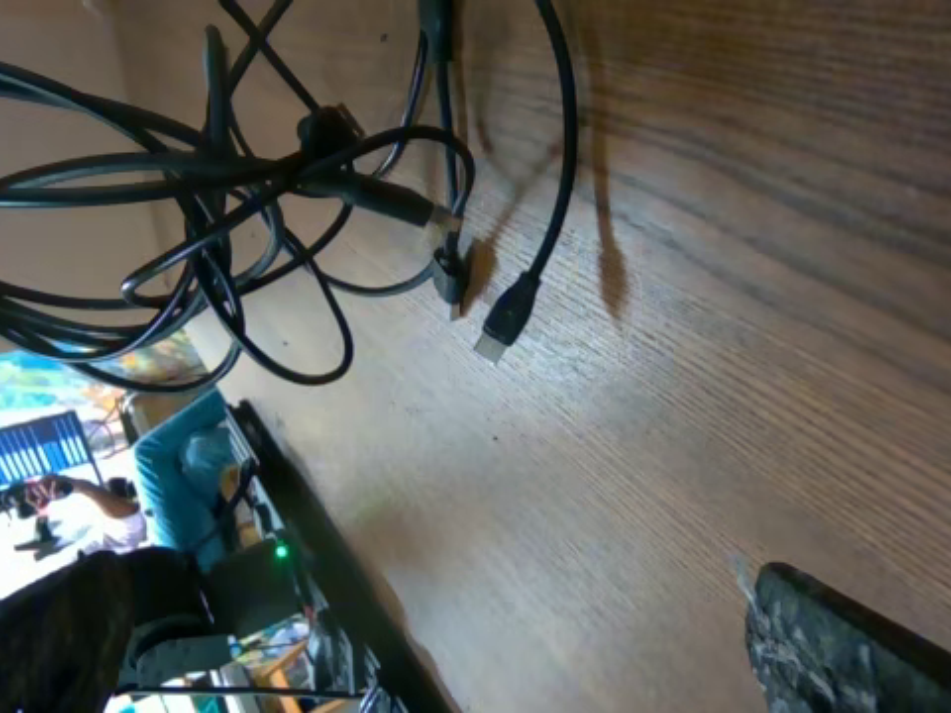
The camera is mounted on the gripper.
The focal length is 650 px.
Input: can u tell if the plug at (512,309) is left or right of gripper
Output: Should be right.
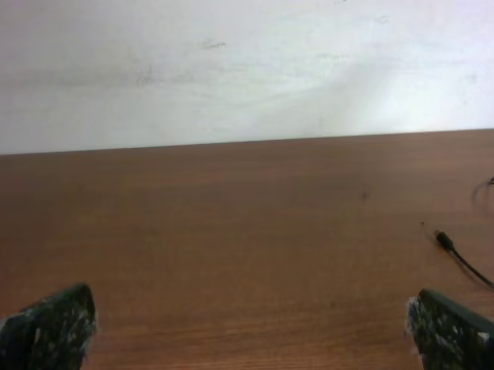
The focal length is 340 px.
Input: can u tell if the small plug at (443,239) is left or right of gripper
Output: Should be right.
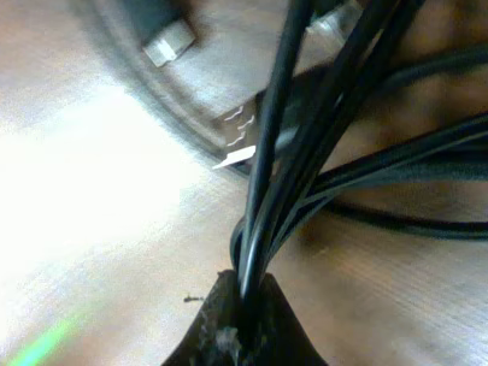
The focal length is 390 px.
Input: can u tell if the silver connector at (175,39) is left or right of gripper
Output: Should be left.
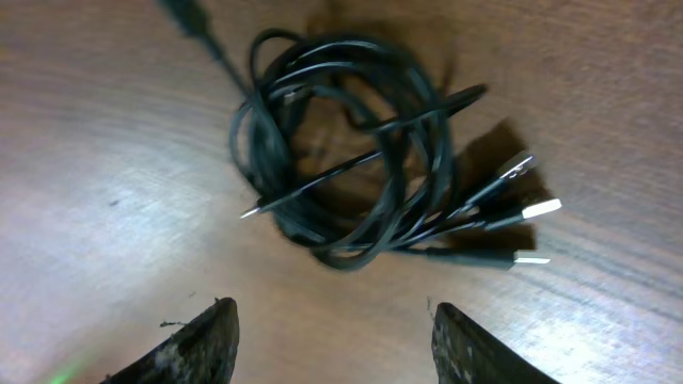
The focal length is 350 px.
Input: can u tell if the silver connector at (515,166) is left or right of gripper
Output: Should be right.
